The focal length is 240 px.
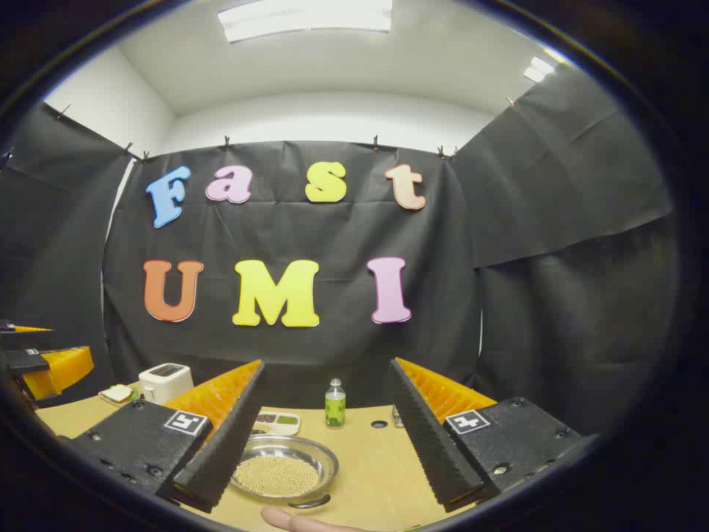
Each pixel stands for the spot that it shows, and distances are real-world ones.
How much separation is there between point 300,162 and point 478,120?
5.883 ft

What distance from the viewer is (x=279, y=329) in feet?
2.973

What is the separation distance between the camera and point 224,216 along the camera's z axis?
0.969m

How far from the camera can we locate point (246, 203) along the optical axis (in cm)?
101.2

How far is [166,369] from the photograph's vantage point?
0.578 meters

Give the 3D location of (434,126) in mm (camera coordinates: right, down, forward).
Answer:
(647, -1188, 1431)

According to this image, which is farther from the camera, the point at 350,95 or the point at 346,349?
the point at 350,95

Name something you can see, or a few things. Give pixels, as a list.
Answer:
- short dark handle (312, 503)
- pot (285, 469)

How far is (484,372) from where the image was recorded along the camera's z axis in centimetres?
82.8

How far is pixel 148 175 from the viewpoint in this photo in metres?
0.851

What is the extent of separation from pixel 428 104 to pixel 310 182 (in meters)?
1.475

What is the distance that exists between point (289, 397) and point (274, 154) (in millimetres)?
1356

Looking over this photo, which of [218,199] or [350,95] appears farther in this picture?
[350,95]

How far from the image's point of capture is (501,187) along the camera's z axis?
829 millimetres

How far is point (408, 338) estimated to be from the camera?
949 millimetres

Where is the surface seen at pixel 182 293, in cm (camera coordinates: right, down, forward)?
(-73.5, 13.3, 82.0)

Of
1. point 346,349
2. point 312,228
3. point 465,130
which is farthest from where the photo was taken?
point 465,130

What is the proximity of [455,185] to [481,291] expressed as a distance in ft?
2.100
